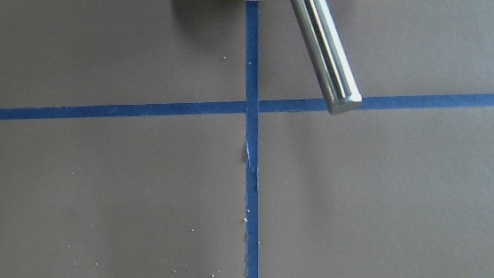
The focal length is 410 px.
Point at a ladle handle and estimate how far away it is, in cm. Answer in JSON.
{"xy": [339, 87], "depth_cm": 22.8}
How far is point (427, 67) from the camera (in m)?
0.33
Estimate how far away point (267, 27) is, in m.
0.34
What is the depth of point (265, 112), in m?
0.34
